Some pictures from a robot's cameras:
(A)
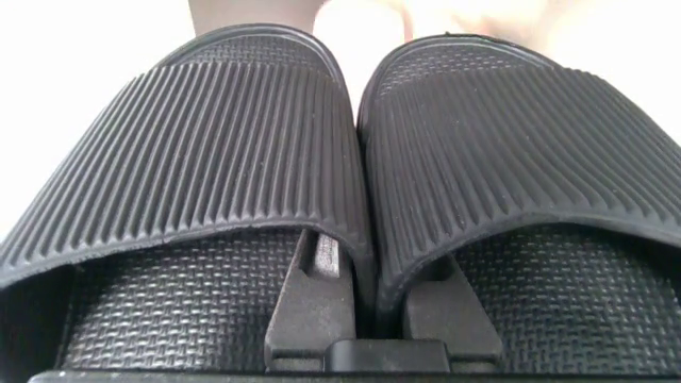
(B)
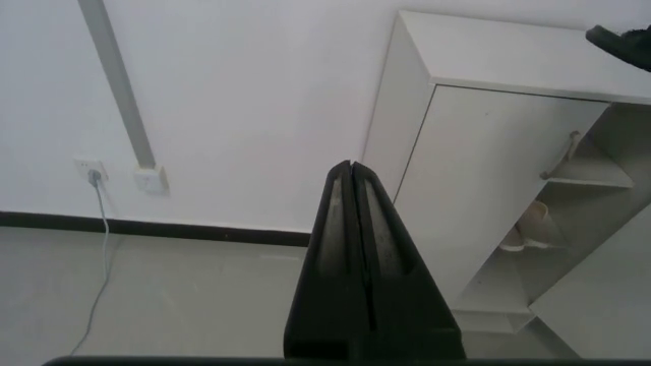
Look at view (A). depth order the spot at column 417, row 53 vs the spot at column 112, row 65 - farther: the spot at column 112, row 65
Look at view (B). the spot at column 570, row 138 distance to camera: 21.8 in
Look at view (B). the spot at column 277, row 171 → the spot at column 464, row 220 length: 21.9 in
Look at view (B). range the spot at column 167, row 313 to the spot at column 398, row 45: 40.6 in
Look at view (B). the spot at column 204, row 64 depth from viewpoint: 31.1 in
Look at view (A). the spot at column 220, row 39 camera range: 6.2 in
